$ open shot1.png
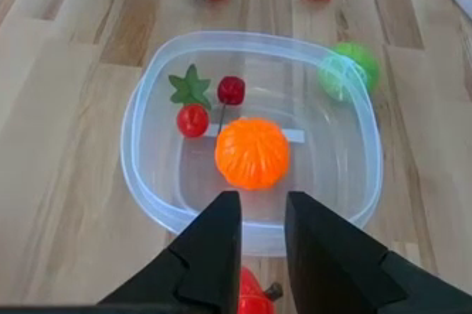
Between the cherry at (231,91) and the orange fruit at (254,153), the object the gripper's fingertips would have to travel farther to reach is the cherry.
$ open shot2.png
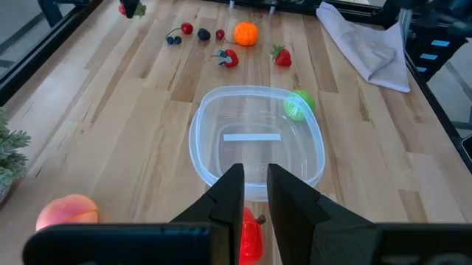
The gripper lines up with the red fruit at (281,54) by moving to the right.
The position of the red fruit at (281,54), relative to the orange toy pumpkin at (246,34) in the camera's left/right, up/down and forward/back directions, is 0.067 metres right, 0.050 metres down and 0.023 metres back.
